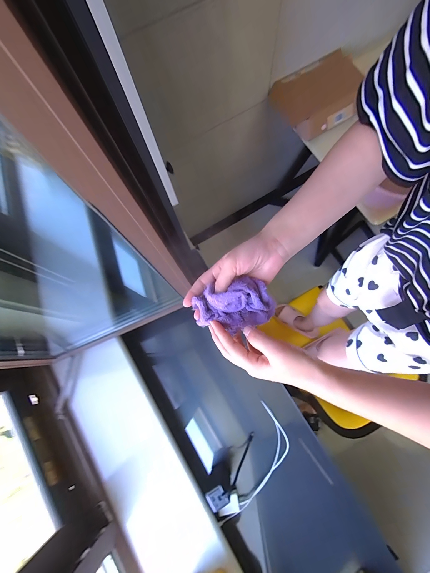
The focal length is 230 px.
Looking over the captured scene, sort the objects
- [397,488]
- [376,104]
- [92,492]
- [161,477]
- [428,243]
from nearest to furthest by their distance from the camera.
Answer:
[376,104], [428,243], [92,492], [161,477], [397,488]

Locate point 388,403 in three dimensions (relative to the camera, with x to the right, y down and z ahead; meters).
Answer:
(0.192, 0.130, 0.225)

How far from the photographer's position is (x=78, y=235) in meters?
0.935

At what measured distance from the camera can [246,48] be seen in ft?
3.613

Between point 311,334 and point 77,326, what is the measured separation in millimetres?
1034

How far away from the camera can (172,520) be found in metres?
0.733

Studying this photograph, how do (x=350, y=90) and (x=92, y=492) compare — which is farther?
(x=350, y=90)

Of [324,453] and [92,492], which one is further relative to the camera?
[324,453]

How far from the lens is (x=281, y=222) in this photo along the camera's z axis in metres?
0.297

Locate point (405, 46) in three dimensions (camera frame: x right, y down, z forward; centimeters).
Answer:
(18.4, -22.7, 22.5)

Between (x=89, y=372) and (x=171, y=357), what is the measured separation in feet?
3.319

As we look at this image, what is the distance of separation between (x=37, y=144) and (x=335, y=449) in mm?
1830

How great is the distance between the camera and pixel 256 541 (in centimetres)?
91.8

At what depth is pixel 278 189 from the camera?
6.110 feet

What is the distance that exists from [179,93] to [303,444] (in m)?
2.109

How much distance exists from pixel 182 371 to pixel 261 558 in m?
1.292

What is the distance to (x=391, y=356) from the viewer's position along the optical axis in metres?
0.488

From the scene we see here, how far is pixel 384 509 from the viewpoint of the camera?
0.913 m

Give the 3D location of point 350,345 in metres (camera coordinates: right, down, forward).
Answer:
(0.376, 0.166, 0.583)

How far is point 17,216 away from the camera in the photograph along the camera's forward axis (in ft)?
2.639

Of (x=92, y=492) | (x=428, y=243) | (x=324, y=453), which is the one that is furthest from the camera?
(x=324, y=453)

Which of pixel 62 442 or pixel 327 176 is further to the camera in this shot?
pixel 62 442

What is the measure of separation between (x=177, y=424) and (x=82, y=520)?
117.6 centimetres
